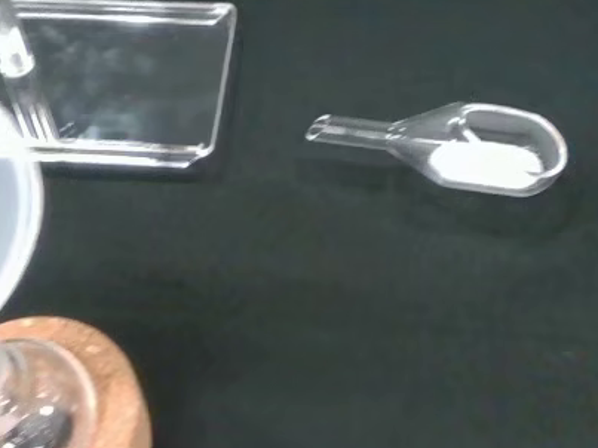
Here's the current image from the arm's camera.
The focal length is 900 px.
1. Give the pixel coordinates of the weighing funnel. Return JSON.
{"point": [468, 149]}
